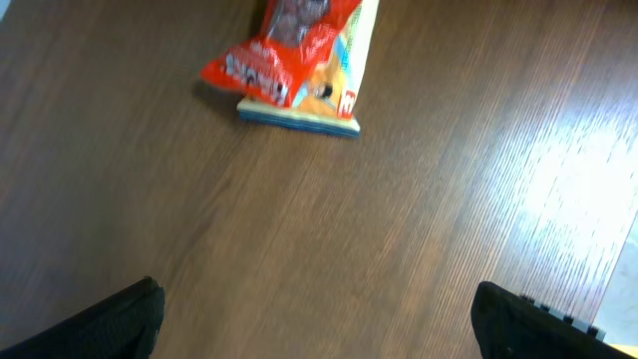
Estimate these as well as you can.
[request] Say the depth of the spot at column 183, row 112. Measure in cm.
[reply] 39.0cm
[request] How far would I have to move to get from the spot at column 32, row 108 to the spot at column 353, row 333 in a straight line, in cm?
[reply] 49.7cm
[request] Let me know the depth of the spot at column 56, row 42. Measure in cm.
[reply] 43.8cm
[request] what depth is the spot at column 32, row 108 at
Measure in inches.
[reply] 16.8in
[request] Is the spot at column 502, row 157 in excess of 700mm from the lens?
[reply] no
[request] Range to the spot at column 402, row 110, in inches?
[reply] 13.8in
